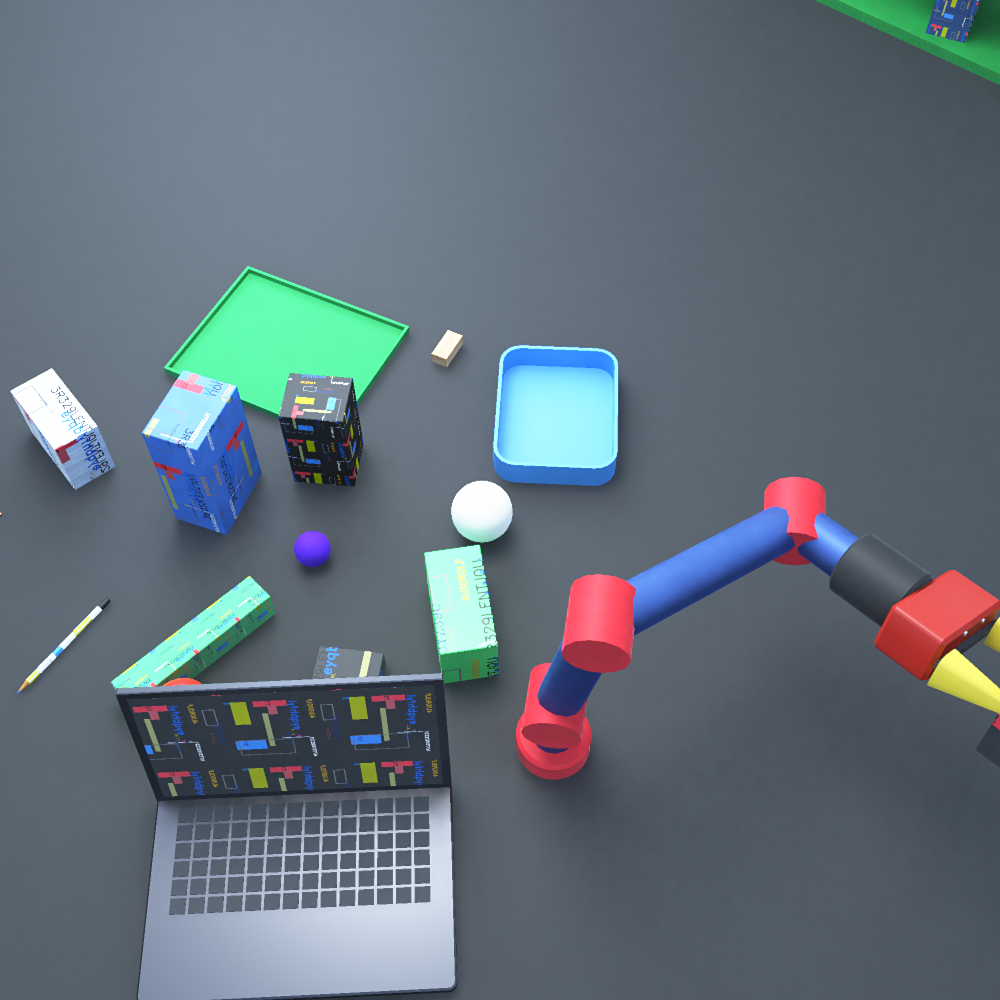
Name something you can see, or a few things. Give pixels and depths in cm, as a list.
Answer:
- box (63, 428): 152.1 cm

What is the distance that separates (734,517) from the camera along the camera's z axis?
1.546 m

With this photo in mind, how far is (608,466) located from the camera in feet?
5.077

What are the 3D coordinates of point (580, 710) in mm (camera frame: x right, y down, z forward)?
(81, 212, 1276)

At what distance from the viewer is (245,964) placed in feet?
4.083

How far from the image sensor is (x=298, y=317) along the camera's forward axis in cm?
172.8

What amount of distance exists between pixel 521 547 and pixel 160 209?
0.783 meters

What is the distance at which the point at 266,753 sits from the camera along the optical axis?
128.3 centimetres

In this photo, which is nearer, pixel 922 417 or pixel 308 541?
pixel 308 541

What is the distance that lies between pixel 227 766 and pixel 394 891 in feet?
0.698

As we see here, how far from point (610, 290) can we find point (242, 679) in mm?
740

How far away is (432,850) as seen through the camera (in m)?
1.306

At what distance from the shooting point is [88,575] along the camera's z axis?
150.6cm

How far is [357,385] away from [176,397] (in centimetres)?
29.3

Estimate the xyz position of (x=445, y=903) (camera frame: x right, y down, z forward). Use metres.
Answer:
(-0.055, 0.407, 1.276)

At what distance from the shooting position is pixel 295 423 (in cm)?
147.7

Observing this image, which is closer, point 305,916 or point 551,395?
point 305,916

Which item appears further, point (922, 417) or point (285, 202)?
point (285, 202)
